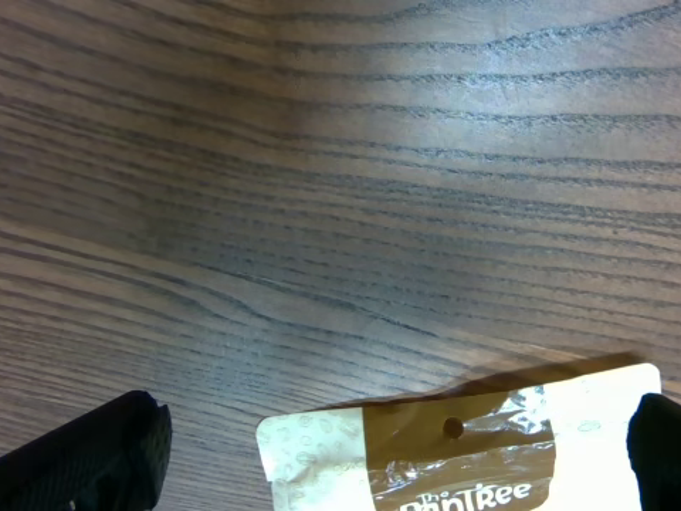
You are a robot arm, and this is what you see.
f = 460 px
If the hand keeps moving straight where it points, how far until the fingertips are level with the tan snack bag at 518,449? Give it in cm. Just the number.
5.1
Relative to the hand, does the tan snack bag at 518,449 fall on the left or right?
right
